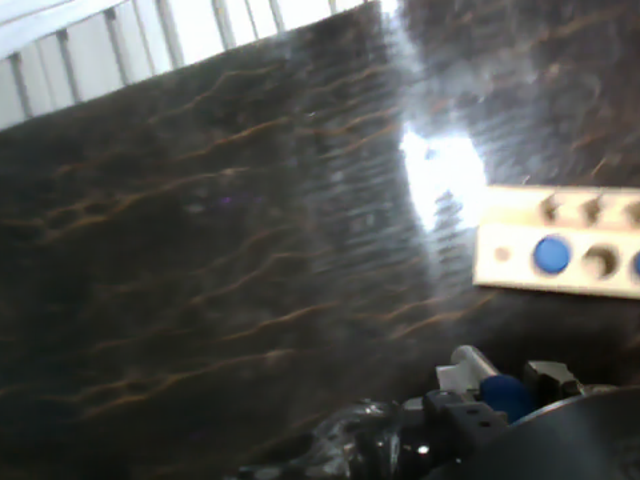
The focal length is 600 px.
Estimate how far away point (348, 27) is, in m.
0.463
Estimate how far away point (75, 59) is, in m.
0.491
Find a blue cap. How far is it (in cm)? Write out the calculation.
Location: (551, 254)
Edge pixels: (552, 236), (552, 274)
Size in pixels = 274 - 236 = 38 px
Actual size ≈ 2.1 cm
Distance = focal length × actual size / size in pixels = 600 × 2.1 / 38 = 33.2 cm
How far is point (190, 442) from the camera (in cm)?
47.8
